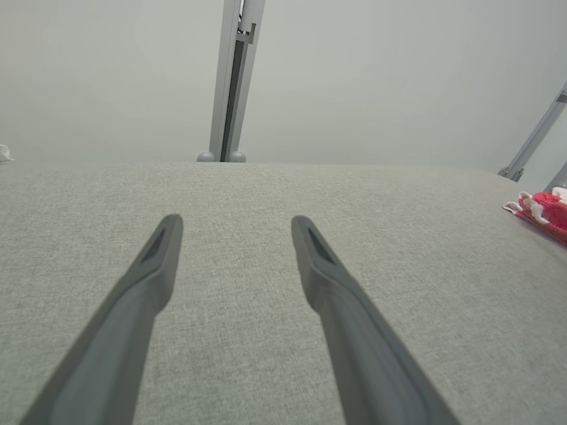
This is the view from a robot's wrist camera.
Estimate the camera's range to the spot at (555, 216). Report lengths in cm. 34.7
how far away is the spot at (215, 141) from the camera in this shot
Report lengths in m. 0.628
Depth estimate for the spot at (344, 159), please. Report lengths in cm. 79.4
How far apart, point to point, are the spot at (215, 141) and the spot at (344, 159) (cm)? 35.3
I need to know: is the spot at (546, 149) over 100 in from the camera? No
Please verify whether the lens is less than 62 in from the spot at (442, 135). Yes
